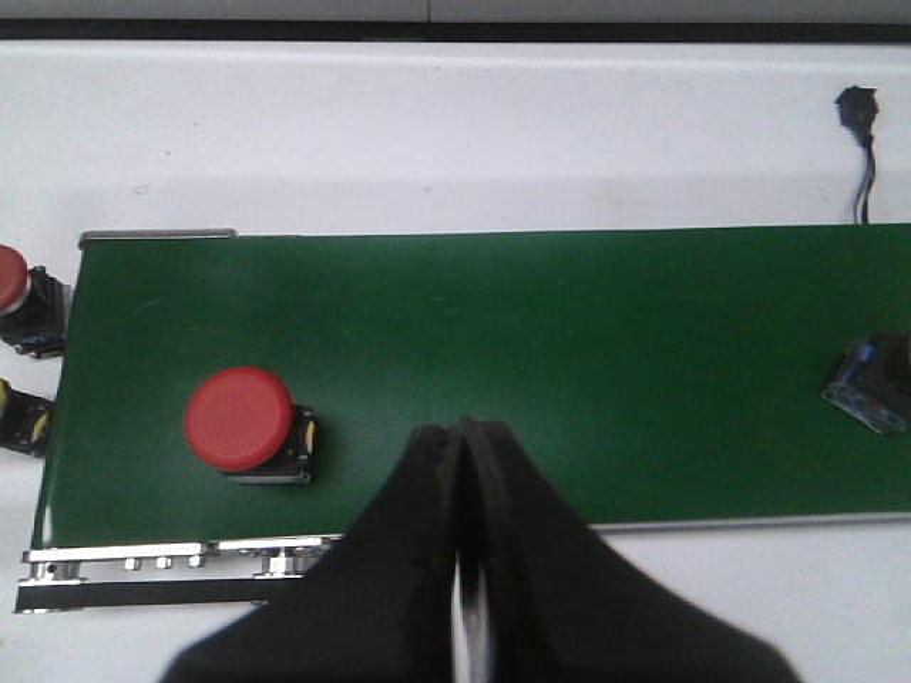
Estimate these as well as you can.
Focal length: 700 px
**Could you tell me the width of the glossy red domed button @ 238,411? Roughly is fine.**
41 millimeters

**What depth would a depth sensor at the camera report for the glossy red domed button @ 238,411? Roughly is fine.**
273 millimeters

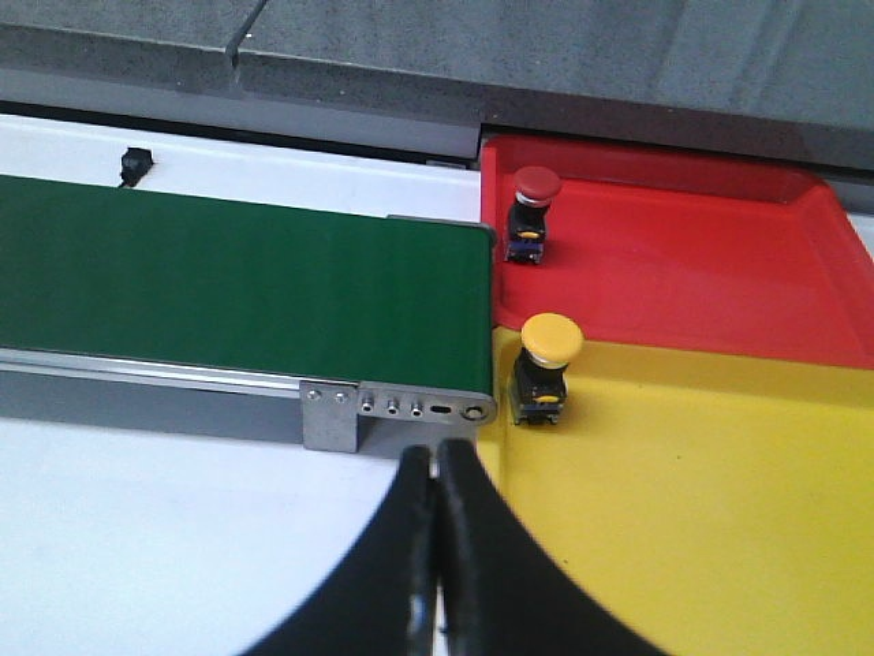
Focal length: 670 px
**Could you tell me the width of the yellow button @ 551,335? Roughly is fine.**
36 millimeters

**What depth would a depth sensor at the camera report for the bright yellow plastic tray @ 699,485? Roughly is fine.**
431 millimeters

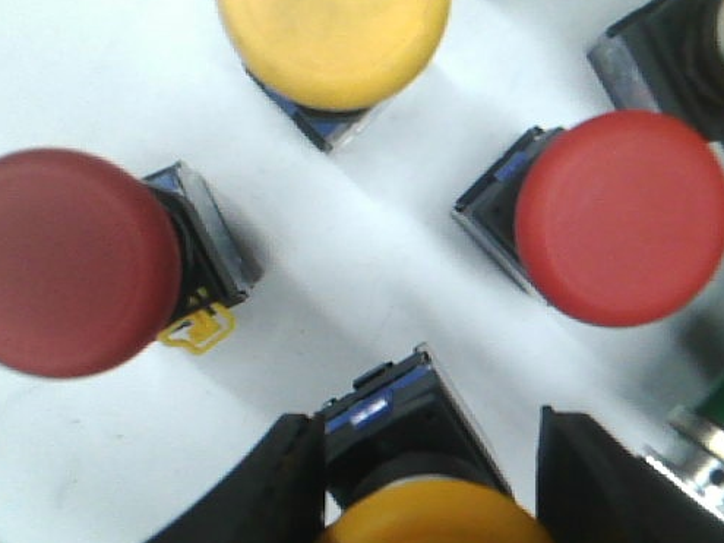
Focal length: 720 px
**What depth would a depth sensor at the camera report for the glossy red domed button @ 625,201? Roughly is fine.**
124 millimeters

